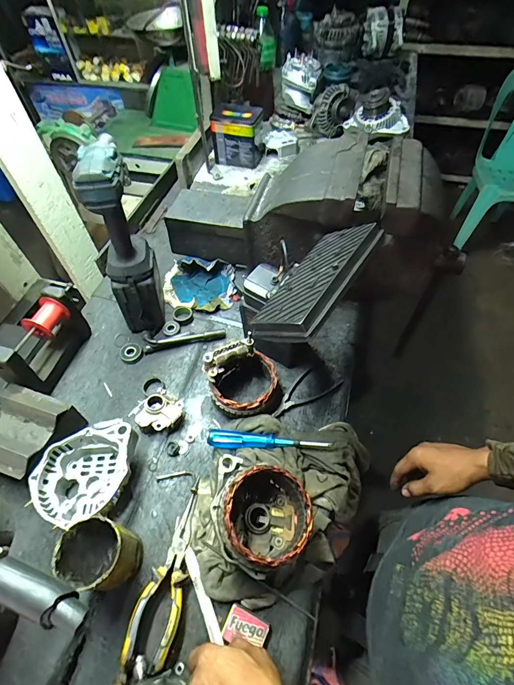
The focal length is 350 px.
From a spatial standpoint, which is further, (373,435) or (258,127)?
(373,435)

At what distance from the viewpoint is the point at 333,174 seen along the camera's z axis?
0.55 meters

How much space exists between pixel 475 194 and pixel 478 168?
0.14m

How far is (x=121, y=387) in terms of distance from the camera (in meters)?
0.66

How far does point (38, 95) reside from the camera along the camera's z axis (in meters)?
1.62

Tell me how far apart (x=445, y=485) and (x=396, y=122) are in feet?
2.98

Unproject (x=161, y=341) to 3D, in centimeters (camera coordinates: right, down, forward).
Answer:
(-18.7, -0.1, 68.7)

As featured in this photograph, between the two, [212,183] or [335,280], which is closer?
[335,280]

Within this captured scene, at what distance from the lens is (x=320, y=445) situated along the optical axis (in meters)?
0.55

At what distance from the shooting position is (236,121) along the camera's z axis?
0.96m

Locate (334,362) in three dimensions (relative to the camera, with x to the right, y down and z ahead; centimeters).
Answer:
(15.0, 3.9, 67.9)

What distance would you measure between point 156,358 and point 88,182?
1.109 feet

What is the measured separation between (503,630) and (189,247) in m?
0.74

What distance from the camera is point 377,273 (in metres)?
0.66

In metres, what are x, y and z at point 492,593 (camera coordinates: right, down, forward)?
(0.183, 0.195, 0.273)

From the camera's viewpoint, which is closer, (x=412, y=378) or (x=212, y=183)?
(x=212, y=183)

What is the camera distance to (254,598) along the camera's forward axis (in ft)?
1.54

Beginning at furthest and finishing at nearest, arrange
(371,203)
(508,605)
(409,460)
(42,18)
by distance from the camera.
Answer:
(42,18)
(371,203)
(409,460)
(508,605)

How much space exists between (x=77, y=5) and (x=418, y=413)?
2.08 m

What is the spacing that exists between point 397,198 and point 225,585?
1.960ft

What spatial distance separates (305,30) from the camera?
56.18 inches

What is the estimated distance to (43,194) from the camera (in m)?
0.76

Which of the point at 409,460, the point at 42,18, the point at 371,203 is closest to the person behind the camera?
the point at 409,460
